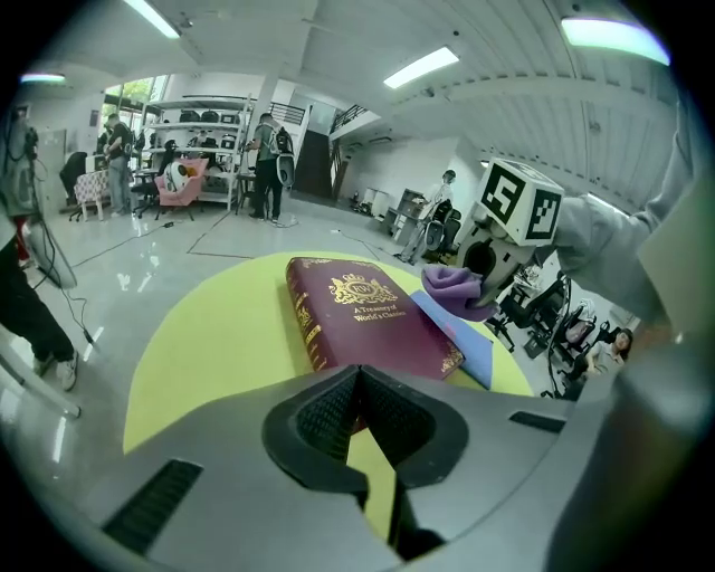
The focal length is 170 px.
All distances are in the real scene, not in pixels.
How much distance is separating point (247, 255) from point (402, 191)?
4334mm

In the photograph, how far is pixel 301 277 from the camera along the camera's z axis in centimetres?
20.9

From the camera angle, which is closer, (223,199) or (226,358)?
(226,358)

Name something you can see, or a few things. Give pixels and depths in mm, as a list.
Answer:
- blue mat [463, 342]: 290 mm

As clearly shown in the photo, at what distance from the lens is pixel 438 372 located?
5.83 inches

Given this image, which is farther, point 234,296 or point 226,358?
point 234,296

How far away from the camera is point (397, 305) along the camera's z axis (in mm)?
226

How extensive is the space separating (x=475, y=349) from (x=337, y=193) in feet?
19.957

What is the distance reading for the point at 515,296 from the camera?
1.914m

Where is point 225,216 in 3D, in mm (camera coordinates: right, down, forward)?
(-2219, -1129, 2252)

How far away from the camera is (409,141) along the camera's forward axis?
151.32 inches

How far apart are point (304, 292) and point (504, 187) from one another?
0.821 ft

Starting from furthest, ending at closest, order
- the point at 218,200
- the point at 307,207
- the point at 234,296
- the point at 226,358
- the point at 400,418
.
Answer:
the point at 307,207, the point at 218,200, the point at 234,296, the point at 226,358, the point at 400,418

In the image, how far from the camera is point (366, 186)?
5309mm

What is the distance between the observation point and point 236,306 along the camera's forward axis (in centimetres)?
18.5

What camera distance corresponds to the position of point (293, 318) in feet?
0.675

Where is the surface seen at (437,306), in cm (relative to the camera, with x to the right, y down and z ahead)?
(18.3, 5.3, 37.3)

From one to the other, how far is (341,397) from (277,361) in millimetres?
105
